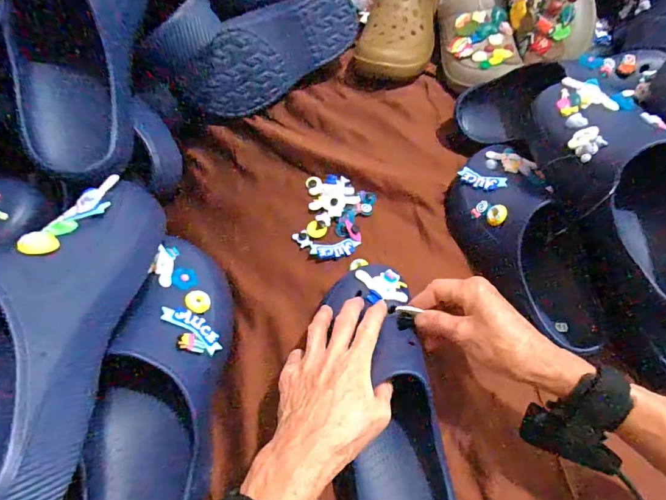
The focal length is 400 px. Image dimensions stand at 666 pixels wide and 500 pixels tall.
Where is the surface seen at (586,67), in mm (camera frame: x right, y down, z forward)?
(305, -219, 459)

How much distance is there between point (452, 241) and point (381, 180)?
13.1 centimetres

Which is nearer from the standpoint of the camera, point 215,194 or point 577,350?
point 577,350

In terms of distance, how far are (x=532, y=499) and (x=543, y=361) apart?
0.159m

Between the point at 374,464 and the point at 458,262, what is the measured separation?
250 mm

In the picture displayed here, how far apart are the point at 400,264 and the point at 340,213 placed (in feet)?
0.335

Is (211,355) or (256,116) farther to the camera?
(256,116)

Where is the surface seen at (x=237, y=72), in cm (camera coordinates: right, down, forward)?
(-13.0, -24.6, 58.5)

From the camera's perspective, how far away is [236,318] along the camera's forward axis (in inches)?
17.99

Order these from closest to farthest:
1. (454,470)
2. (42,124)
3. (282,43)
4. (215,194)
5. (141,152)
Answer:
(454,470) → (42,124) → (141,152) → (215,194) → (282,43)

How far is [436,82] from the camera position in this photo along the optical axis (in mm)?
641

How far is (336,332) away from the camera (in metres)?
0.348

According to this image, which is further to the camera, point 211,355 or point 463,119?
point 463,119

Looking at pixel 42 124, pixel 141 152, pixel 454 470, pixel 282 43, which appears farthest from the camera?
pixel 282 43

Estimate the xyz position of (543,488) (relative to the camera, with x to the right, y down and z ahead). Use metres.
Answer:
(0.199, 0.225, 0.344)

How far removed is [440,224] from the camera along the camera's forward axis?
508 mm

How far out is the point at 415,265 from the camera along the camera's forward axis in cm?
48.2

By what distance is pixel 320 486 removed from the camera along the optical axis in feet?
0.887

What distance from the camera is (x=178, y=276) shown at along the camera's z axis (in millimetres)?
432

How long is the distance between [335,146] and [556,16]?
1.212 ft

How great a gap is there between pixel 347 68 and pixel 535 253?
0.415 metres

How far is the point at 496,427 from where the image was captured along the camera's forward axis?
37.3 cm

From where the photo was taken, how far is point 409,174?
21.61 inches
